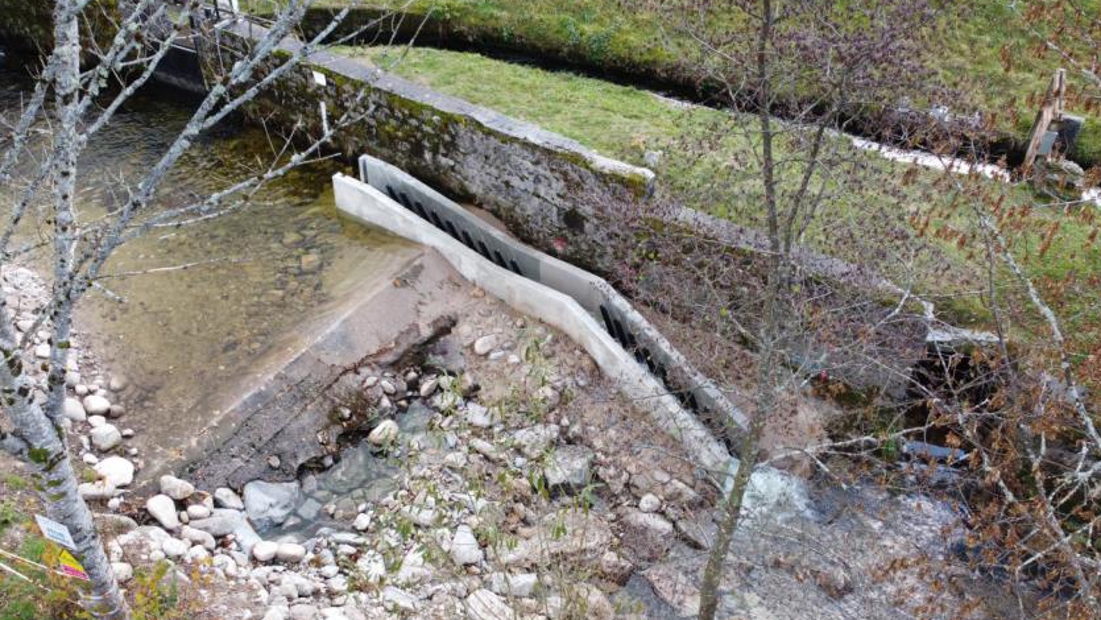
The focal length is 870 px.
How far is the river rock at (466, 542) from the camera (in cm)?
653.1
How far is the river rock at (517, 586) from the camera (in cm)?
613.3
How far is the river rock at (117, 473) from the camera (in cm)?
662.1
